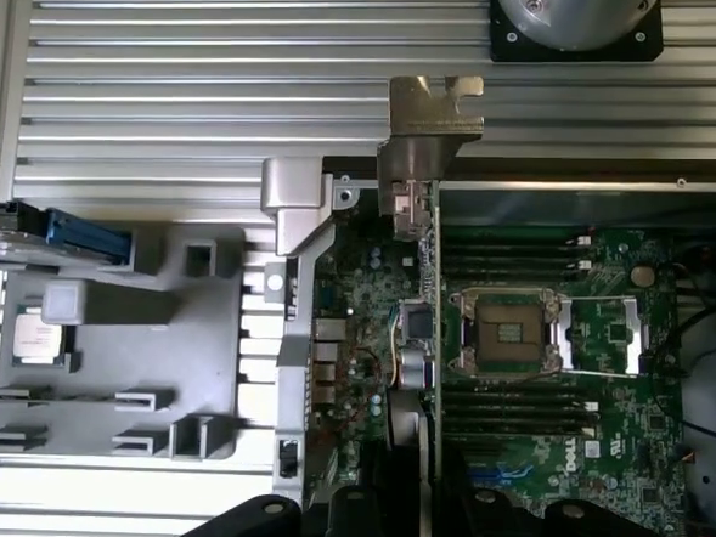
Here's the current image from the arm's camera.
What's the camera's distance to the point at (503,334)? A rough figure will do. Tell me briefly.
The depth of the point at (503,334) is 40 centimetres.
Taking the surface at (283,431) as the reference, how far behind it is the motherboard at (598,436) in depth? A rough figure will do. Answer in a sentence.
The depth gap between the surface at (283,431) and the farther motherboard at (598,436) is 13 centimetres.
Tell me the distance from the camera to the surface at (241,35). A rough figure will do. Answer in a sentence.
The estimated depth of the surface at (241,35) from the camera is 47 centimetres.
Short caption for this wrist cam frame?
Gripper holding a card over a Dell motherboard
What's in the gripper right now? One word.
Card
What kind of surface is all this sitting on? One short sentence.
It's all on a ribbed, silvery metal work surface.
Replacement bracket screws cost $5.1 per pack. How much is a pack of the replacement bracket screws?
$5.1 per pack
